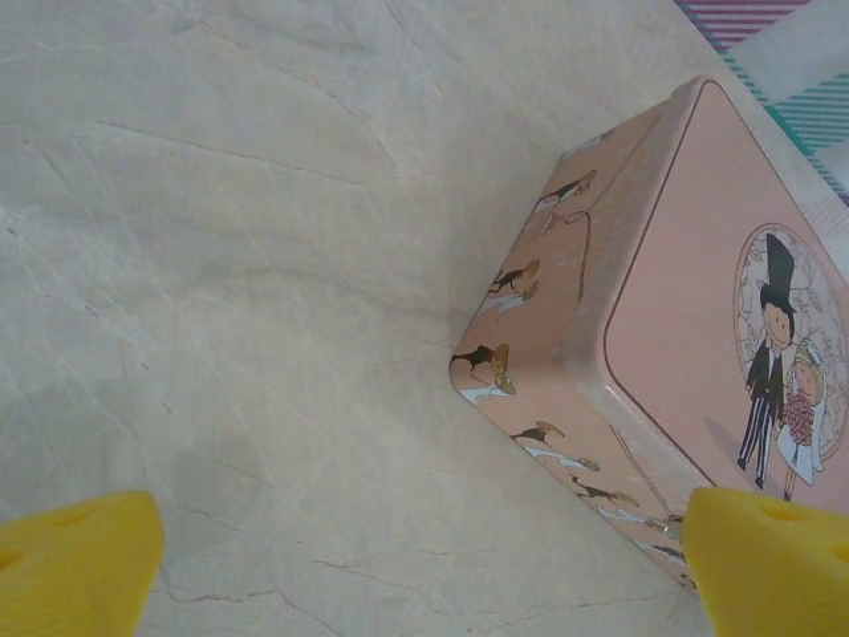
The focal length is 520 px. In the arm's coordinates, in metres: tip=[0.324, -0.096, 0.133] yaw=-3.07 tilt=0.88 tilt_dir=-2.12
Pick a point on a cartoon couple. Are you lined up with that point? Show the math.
Cartoon couple: pixel (797, 410)
Going straight down, the gripper lands at: (236, 480)
Error right in the picture ~ 0.227 m
Error up in the picture ~ 0.024 m
Picture right, in the arm's axes = (cos(yaw), sin(yaw)) = (cos(-3.07), sin(-3.07)) = (-0.997, -0.072)
Picture up, in the arm's axes = (-sin(yaw), cos(yaw)) = (0.072, -0.997)
Move = error right * picture right + error up * picture up = 0.227 * (-0.997, -0.072) + 0.024 * (0.072, -0.997) = (-0.225, -0.040) m
Target = tip + move = (0.324, -0.096) + (-0.225, -0.040) = (0.099, -0.136) m
Distance to move = sqrt((-0.225)**2 + (-0.040)**2) = 0.229 m
Lined up (within 0.02 m)? 0.229 >= 0.02, so no
